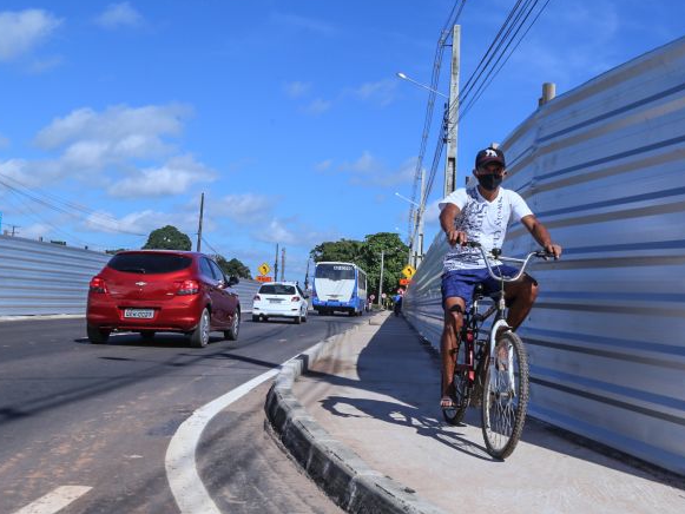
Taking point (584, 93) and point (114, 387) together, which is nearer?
point (584, 93)

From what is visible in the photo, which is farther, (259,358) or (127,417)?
(259,358)

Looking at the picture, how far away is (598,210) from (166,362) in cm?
697

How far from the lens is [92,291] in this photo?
1306 cm

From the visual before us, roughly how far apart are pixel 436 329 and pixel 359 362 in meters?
3.10

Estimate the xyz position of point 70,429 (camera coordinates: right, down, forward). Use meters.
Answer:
(-1.86, 1.18, 5.67)

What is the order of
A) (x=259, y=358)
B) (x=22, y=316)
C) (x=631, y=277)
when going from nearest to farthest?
(x=631, y=277)
(x=259, y=358)
(x=22, y=316)

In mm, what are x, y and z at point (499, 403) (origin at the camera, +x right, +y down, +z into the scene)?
(909, 851, 4671)

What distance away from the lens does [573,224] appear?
228 inches

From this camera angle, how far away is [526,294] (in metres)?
5.09

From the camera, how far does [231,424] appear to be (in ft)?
20.3

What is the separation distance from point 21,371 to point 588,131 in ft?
20.6

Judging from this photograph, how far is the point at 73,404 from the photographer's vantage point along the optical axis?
22.1ft

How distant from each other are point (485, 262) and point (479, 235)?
0.76ft

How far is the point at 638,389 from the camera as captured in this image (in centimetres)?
461

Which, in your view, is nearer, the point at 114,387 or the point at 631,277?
the point at 631,277

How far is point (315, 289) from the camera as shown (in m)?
47.3

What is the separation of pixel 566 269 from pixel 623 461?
5.44 ft

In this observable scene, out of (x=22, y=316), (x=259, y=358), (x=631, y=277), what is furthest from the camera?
(x=22, y=316)

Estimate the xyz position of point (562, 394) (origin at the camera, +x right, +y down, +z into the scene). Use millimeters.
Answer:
(1557, 970, 5667)

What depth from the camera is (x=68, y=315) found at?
25284 mm

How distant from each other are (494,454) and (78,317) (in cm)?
2125

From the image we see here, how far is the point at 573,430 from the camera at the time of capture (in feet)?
17.7
